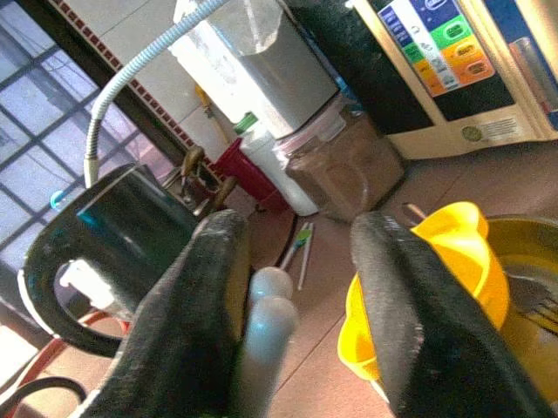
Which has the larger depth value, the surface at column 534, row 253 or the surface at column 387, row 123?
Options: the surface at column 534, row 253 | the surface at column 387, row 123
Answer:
the surface at column 387, row 123
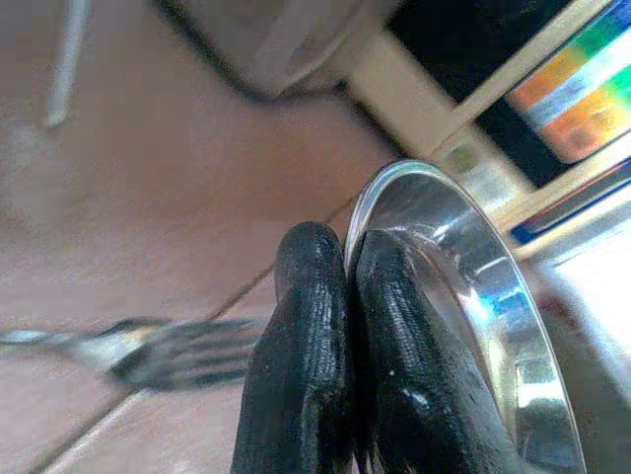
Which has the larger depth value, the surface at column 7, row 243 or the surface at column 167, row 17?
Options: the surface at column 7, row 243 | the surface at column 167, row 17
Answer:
the surface at column 167, row 17
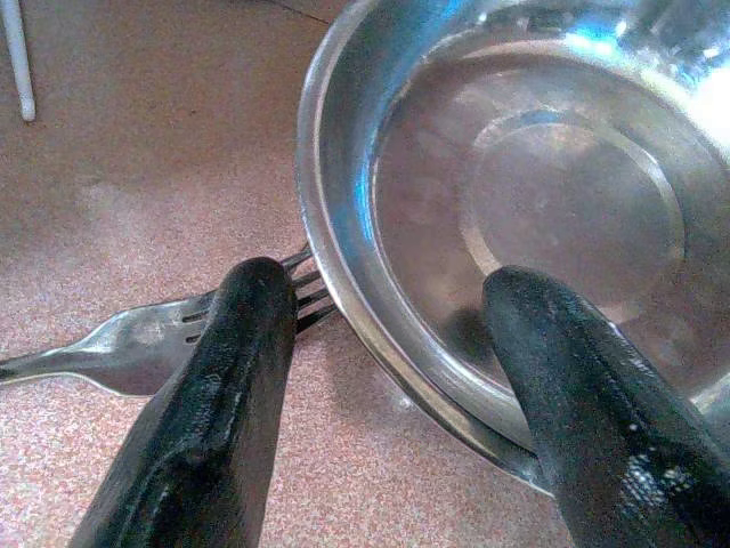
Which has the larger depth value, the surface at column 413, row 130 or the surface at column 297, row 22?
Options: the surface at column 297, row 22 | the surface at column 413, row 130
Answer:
the surface at column 297, row 22
